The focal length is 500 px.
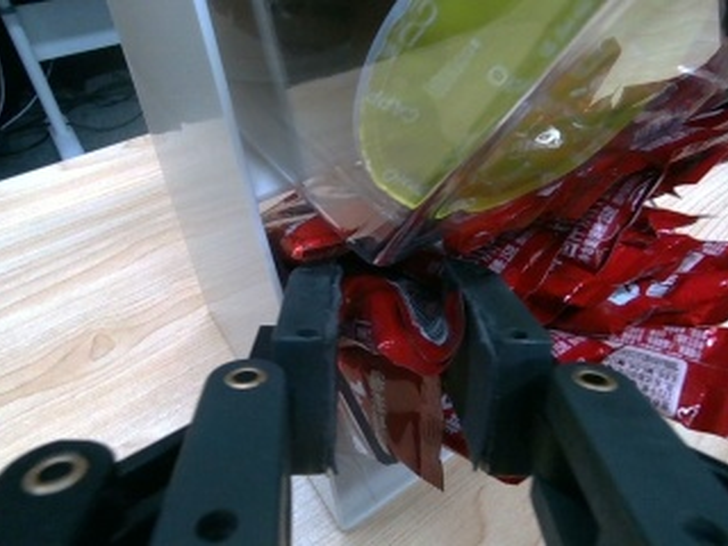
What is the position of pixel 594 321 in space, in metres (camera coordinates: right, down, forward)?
(0.058, 0.012, 0.126)

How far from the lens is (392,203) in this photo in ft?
0.26

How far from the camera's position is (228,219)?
12.5 cm

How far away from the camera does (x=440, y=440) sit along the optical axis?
0.09m

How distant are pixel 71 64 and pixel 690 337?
6.803 ft

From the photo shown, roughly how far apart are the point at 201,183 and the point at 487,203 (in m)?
0.08

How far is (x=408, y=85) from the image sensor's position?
0.07 m

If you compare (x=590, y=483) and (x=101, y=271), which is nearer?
(x=590, y=483)

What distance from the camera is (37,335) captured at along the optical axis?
0.23 m

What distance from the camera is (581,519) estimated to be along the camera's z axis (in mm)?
63

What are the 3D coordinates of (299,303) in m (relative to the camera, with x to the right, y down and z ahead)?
(-0.011, 0.005, 0.083)

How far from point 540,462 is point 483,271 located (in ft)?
0.11

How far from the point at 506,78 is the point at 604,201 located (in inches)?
2.38

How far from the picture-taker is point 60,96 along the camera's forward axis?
166.7 cm

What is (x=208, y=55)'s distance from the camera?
8.8 cm

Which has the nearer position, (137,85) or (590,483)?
(590,483)

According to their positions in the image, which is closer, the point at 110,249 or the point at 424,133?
the point at 424,133

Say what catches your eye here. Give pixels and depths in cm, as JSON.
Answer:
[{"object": "red sachet", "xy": [403, 342], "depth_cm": 8.3}]
